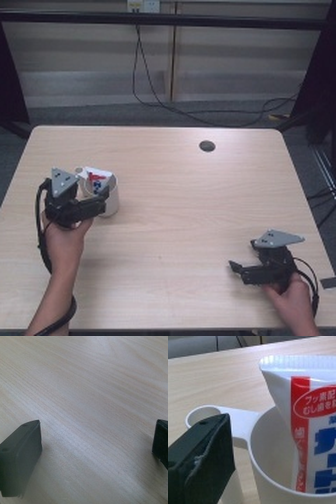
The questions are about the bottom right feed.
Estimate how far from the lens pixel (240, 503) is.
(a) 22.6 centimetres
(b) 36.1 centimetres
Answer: (a) 22.6 centimetres
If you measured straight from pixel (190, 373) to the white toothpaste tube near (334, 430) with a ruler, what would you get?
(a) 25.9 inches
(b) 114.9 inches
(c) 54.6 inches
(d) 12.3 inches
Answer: (d) 12.3 inches
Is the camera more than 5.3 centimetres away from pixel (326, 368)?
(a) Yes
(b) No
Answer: (a) Yes
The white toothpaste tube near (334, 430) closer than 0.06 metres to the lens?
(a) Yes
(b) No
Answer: (b) No
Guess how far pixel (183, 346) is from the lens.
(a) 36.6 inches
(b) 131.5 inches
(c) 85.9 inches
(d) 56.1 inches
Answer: (d) 56.1 inches
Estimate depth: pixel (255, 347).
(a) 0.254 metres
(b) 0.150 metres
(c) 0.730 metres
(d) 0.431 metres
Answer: (d) 0.431 metres
